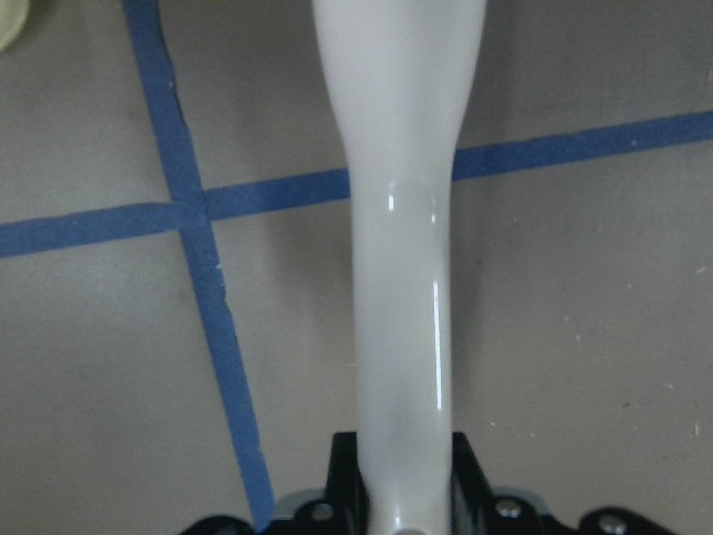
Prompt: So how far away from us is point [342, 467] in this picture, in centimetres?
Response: 13.6 cm

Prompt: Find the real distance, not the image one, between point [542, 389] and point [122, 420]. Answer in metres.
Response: 0.156 m

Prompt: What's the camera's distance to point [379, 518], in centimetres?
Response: 13.1 cm

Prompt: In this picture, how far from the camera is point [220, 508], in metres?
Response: 0.203 m

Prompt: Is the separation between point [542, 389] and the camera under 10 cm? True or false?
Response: false

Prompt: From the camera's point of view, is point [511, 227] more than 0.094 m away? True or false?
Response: true

